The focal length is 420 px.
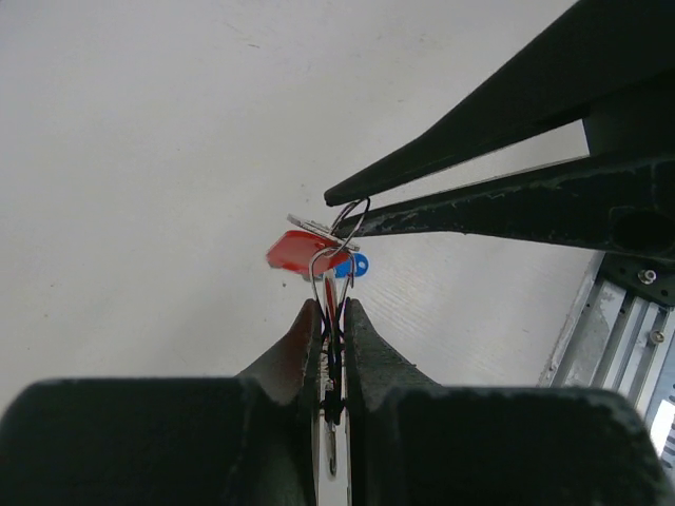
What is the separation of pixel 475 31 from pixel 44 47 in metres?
0.482

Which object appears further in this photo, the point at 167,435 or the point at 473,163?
the point at 473,163

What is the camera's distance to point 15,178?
401 mm

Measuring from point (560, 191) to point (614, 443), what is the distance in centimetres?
5.9

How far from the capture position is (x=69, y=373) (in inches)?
13.60

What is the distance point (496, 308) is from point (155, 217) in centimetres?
32.6

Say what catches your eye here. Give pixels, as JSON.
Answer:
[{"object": "red key", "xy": [297, 254]}, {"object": "thin wire keyring", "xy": [364, 216]}, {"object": "blue key", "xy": [355, 267]}]

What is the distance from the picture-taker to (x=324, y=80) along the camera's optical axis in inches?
17.48

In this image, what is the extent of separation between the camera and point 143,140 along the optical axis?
1.369ft

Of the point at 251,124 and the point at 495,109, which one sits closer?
the point at 495,109

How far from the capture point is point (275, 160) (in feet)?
1.353

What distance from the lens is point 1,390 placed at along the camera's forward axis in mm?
340

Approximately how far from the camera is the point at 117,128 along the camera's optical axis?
16.58 inches

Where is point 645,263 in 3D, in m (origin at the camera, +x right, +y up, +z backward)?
(0.287, -0.005, -0.381)

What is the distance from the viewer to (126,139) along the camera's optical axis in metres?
0.417

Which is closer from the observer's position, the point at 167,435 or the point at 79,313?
the point at 167,435

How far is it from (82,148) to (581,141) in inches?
20.11

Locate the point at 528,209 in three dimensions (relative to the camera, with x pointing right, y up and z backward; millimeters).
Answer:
(39, 10, -84)
